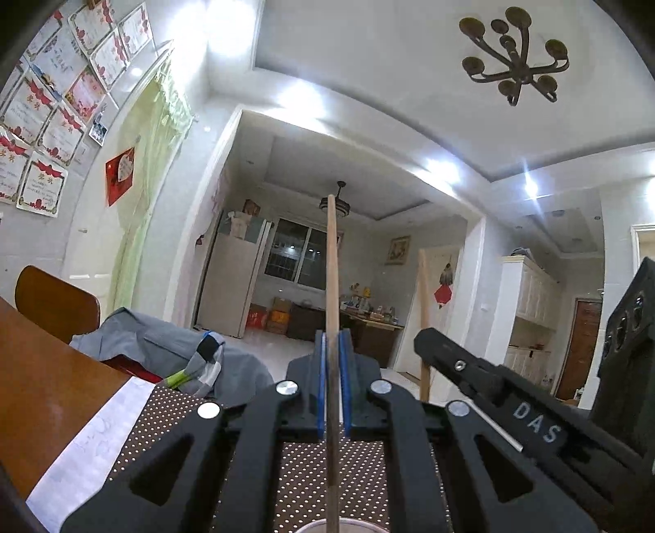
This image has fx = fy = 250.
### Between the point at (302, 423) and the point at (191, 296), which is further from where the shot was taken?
The point at (191, 296) is the farther one.

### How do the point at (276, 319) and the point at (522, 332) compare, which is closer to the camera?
The point at (522, 332) sits closer.

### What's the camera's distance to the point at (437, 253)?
The camera is 3.39 m from the point at (437, 253).

